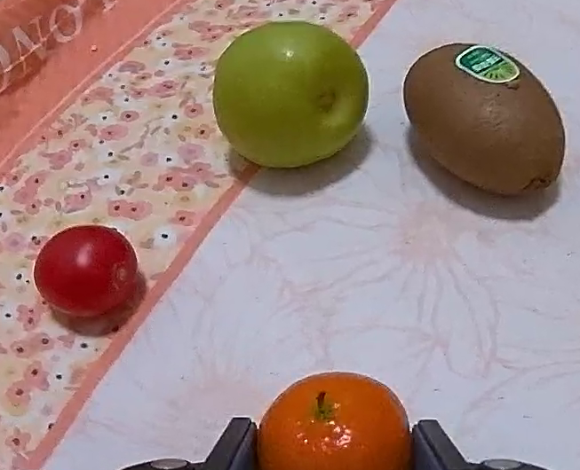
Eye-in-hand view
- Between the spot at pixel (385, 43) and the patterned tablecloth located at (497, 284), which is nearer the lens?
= patterned tablecloth located at (497, 284)
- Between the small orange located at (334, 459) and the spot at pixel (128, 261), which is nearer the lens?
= small orange located at (334, 459)
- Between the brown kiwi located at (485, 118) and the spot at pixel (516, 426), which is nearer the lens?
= spot at pixel (516, 426)
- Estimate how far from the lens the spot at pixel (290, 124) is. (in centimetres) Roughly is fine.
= 22
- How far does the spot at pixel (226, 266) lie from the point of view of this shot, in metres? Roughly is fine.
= 0.22
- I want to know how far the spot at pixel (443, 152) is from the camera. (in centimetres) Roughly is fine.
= 21
